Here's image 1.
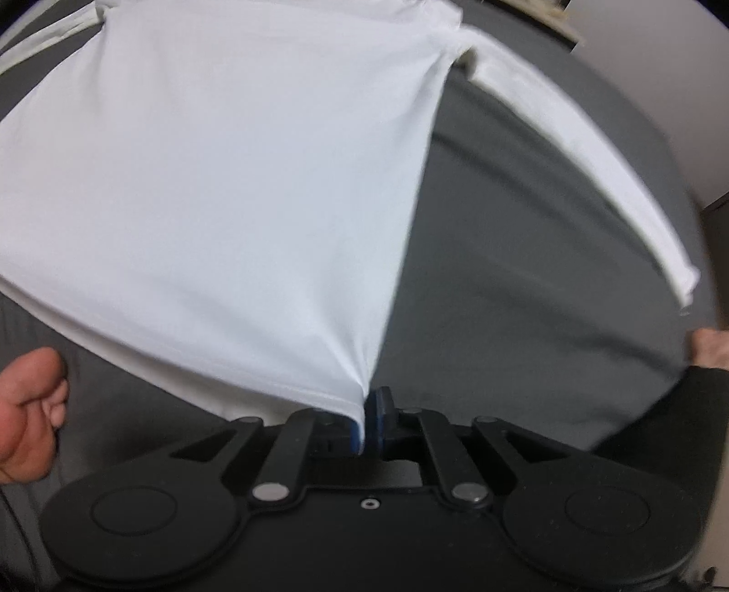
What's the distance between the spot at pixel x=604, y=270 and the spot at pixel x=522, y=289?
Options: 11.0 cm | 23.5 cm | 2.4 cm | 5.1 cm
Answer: 11.0 cm
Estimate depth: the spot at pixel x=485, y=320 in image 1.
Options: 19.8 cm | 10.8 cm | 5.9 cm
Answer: 19.8 cm
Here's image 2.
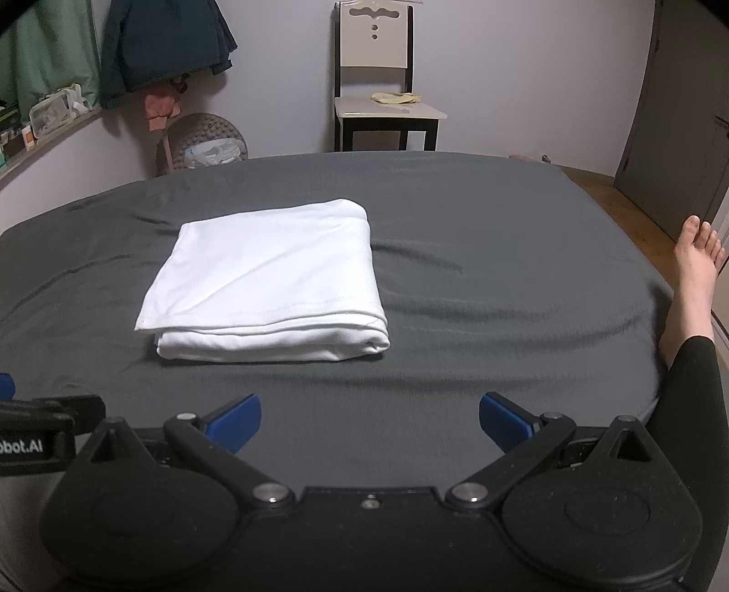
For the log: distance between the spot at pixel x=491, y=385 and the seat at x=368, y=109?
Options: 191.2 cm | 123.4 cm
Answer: 123.4 cm
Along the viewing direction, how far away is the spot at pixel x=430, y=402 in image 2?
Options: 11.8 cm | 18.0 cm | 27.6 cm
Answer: 27.6 cm
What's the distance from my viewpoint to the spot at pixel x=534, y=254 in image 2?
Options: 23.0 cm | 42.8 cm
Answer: 42.8 cm
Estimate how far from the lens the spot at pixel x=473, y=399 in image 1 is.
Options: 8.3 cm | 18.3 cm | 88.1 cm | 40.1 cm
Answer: 18.3 cm
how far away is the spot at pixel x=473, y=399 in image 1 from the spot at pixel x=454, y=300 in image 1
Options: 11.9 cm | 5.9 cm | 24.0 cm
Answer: 5.9 cm
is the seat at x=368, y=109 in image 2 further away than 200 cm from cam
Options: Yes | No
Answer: No
